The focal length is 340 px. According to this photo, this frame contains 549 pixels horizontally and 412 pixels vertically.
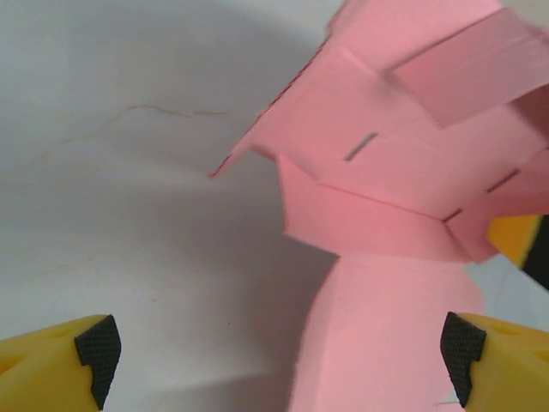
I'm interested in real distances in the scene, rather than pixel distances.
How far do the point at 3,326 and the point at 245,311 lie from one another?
12.9 cm

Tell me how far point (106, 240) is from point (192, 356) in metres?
0.09

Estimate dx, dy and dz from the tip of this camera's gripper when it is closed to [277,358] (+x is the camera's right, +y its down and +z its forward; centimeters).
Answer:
(0.0, 6.8, 13.4)

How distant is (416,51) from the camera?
126 mm

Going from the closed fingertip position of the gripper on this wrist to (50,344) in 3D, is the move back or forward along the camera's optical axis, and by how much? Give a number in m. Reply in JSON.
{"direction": "back", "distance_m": 0.020}

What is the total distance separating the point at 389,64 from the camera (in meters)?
0.13

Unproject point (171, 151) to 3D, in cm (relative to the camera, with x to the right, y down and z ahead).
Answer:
(-7.2, -3.7, 23.3)

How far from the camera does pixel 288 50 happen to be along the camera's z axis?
0.33 m

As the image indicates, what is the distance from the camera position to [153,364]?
0.19 m

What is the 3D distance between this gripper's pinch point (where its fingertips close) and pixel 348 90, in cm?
9.4

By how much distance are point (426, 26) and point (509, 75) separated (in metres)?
0.03

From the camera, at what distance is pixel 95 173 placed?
20.2cm

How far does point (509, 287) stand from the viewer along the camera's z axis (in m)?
0.41

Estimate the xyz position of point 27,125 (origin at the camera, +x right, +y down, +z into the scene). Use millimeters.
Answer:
(-141, -45, 190)

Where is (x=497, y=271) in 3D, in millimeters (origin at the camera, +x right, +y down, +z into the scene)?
(271, 81, 408)

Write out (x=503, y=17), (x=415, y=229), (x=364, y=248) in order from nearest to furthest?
(x=503, y=17) → (x=364, y=248) → (x=415, y=229)

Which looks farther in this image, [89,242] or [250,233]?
[250,233]

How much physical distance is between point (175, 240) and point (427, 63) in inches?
6.64

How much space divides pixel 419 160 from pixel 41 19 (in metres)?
0.25

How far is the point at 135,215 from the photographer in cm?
20.7

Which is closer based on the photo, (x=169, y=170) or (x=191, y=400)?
(x=191, y=400)

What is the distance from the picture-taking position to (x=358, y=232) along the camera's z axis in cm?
17.9

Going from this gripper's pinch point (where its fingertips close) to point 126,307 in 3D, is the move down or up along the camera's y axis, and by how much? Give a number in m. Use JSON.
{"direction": "down", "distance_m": 0.023}

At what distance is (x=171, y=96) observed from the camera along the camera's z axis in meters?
0.25

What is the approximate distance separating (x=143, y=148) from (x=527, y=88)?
0.20 metres

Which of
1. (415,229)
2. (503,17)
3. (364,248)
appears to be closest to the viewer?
(503,17)

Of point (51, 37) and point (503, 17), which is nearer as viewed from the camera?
point (503, 17)
